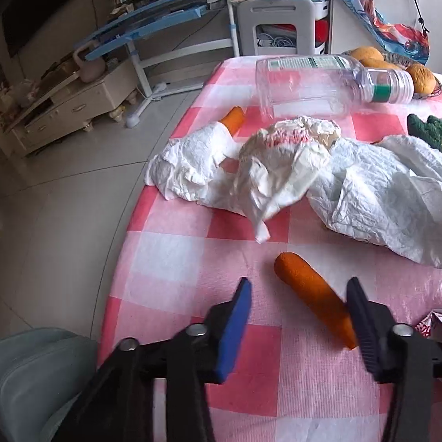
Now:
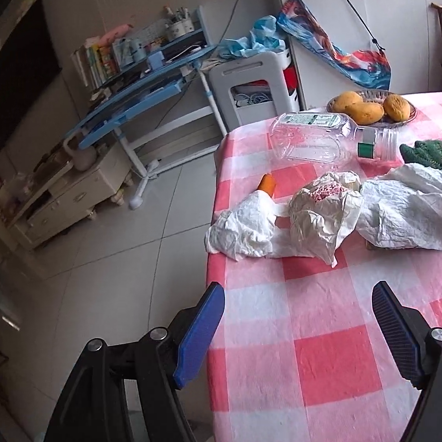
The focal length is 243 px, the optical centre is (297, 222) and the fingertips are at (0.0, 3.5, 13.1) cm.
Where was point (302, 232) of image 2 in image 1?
[237, 184]
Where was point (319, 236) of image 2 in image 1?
[251, 195]
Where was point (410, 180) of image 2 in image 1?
[405, 155]
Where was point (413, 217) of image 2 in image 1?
[392, 203]
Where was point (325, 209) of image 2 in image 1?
[273, 161]
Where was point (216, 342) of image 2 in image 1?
[116, 289]
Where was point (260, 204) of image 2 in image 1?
[211, 138]
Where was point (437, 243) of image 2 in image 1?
[415, 251]
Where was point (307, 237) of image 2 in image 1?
[239, 191]
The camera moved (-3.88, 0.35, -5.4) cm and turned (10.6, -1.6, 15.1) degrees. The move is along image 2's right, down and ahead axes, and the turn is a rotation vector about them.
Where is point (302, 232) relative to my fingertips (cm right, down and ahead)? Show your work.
In image 1: (237, 184)
Lens distortion: small
Corrected for the turn = (237, 184) rotated by (-10.6, 1.6, -15.1) degrees = (243, 245)
Disparity in x = 243 - 302 = -59 px
Pixels from centre = 243 - 297 = -54 px
Depth = (focal length * move right - pixels from centre * move ahead) / disparity = (243 * (-3.88) - (-54) * (-5.4)) / (-59) = (-942.84 - 291.6) / (-59) = -1234.44 / (-59) = 20.9 cm
Right of the camera = (x - centre x) * depth / focal length = (302 - 297) * 20.9 / 243 = 0.4 cm
Down from the camera = (y - centre y) * depth / focal length = (232 - 222) * 20.9 / 243 = 0.9 cm
From the fingertips = (right, down, depth) - fingertips = (0.4, 0.9, 20.9) - (0.0, 3.5, 13.1) = (0.4, -2.6, 7.8) cm
Would closing now pinch that exact spot? no
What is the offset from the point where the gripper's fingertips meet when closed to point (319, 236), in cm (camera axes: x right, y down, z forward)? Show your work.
In image 1: (251, 195)
Lens distortion: small
Corrected for the turn = (251, 195) rotated by (-10.6, 1.6, -15.1) degrees = (258, 252)
Disparity in x = 258 - 319 = -61 px
Pixels from centre = 258 - 297 = -39 px
Depth = (focal length * move right - pixels from centre * move ahead) / disparity = (243 * (-3.88) - (-39) * (-5.4)) / (-61) = (-942.84 - 210.6) / (-61) = -1153.44 / (-61) = 18.9 cm
Right of the camera = (x - centre x) * depth / focal length = (319 - 297) * 18.9 / 243 = 1.7 cm
Down from the camera = (y - centre y) * depth / focal length = (236 - 222) * 18.9 / 243 = 1.1 cm
From the fingertips = (right, down, depth) - fingertips = (1.7, 1.1, 18.9) - (0.0, 3.5, 13.1) = (1.7, -2.4, 5.8) cm
Would closing now pinch that exact spot? no
